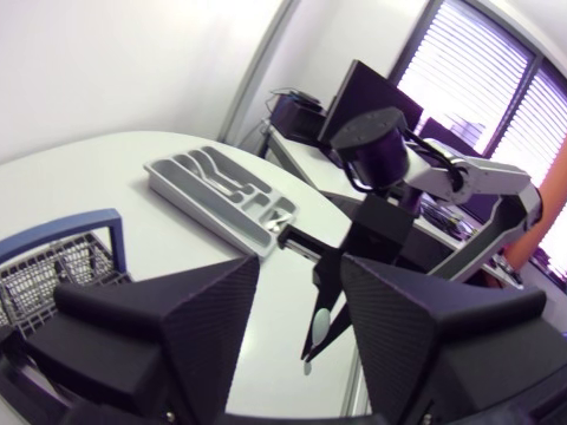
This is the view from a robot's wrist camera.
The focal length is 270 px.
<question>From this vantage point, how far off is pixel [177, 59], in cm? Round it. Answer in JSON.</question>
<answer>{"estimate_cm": 79}</answer>
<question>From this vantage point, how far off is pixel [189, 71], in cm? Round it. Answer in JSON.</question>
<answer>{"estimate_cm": 89}</answer>
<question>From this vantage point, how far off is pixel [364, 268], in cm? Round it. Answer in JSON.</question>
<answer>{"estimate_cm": 8}</answer>
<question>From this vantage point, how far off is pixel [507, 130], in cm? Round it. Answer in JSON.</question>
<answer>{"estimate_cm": 171}</answer>
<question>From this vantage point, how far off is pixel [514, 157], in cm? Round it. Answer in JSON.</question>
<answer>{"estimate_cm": 177}</answer>
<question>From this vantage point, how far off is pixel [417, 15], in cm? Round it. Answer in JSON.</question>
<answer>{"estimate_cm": 155}</answer>
